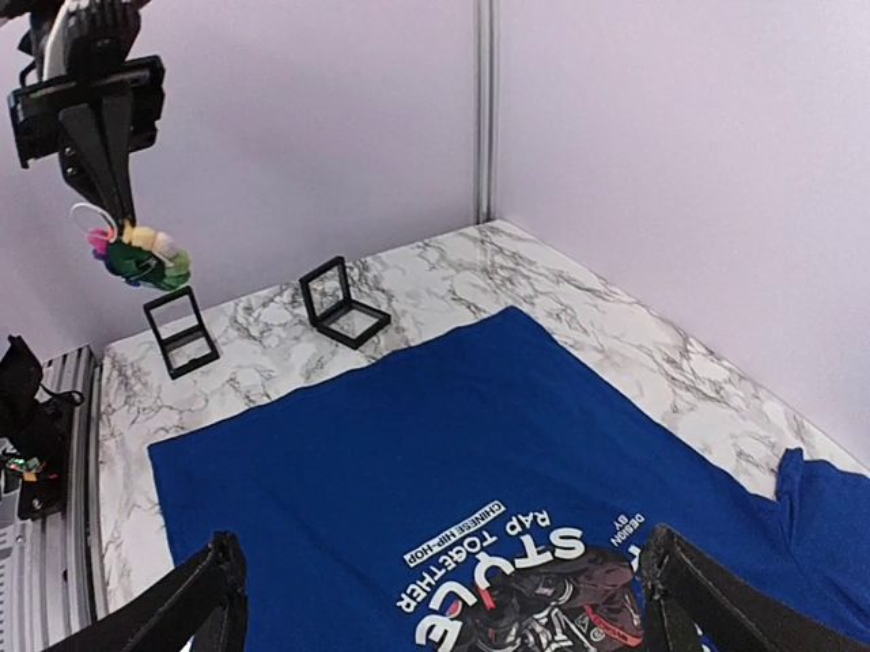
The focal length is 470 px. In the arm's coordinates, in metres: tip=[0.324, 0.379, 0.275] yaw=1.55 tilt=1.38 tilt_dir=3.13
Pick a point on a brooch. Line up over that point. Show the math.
Brooch: pixel (136, 256)
Where the gripper would land: below the image
Error right in the image ≈ -0.174 m
Error up in the image ≈ 0.166 m
Image right, in the arm's axes = (cos(yaw), sin(yaw)) = (cos(1.55), sin(1.55)) = (0.021, 1.000)
Image up, in the arm's axes = (-sin(yaw), cos(yaw)) = (-1.000, 0.021)
Move = error right × image right + error up × image up = -0.174 × (0.021, 1.000) + 0.166 × (-1.000, 0.021) = (-0.170, -0.171) m
Target = tip + move = (0.324, 0.379) + (-0.170, -0.171) = (0.154, 0.208) m
Distance to move = √((-0.170)² + (-0.171)²) = 0.241 m
Lined up before moving (within 0.02 m)? 0.241 ≥ 0.02, so no
